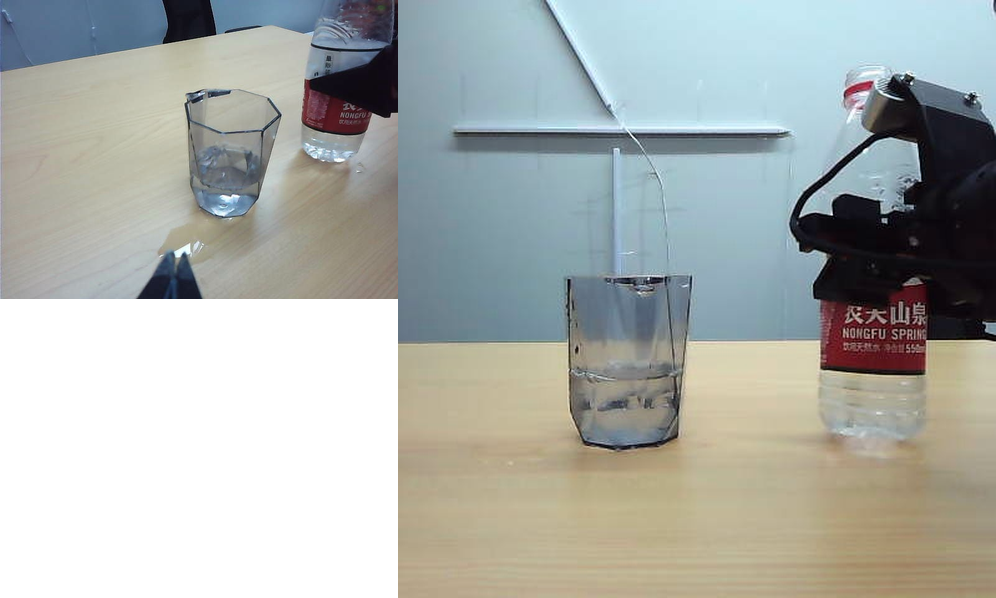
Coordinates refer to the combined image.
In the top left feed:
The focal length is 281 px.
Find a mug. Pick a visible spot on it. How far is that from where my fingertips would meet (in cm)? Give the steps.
Where the fingertips would meet: at (176, 263), depth ≈ 9.5 cm
Mug: at (230, 156), depth ≈ 22.7 cm
Forward = object depth - fingertip depth = 22.7 - 9.5 = 13.2 cm
Right of the fingertips ≈ 3.0 cm
Down from the fingertips ≈ -3.3 cm
Straight-line distance = √(forward² + right² + down²) = √(13.2² + 3.0² + (-3.3)²) = 13.9 cm
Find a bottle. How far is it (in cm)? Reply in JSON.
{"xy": [322, 112], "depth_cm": 29.9}
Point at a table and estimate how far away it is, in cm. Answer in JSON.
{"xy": [94, 138], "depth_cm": 38.7}
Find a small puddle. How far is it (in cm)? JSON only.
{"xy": [187, 236], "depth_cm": 25.5}
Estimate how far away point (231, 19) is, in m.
2.14
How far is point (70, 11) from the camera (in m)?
1.60
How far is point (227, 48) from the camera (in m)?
0.73
